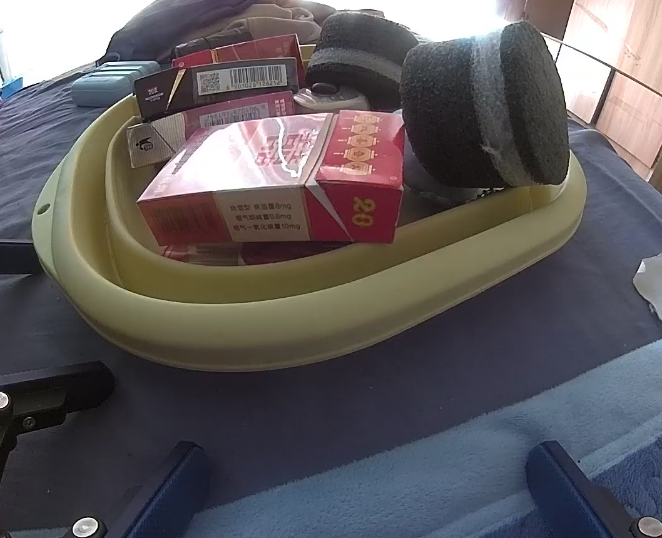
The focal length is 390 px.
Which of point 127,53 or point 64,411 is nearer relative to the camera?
point 64,411

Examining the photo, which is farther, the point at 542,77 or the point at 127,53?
the point at 127,53

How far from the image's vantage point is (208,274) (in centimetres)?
11.2

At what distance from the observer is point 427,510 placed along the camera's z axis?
0.091 m

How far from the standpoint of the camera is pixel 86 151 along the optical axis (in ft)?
0.553

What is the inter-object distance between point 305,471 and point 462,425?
0.052 meters

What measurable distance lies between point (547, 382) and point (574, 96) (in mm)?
2011

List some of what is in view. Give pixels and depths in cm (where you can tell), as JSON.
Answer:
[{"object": "wardrobe", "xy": [646, 20]}, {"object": "basin", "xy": [264, 333], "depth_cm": 9.0}]

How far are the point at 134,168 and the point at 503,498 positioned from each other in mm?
222

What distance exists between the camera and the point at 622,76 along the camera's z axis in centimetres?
120.3

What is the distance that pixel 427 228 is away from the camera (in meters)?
0.124

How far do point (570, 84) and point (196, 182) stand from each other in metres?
2.065

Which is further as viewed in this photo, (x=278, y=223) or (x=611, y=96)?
(x=611, y=96)

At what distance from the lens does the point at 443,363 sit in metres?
0.131

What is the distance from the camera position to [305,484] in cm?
10.2

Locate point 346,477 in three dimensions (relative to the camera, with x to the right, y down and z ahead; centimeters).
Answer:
(0.4, 6.1, 10.2)

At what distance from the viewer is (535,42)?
0.342ft

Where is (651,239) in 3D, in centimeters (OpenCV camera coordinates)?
(19.9, -3.0, 18.3)
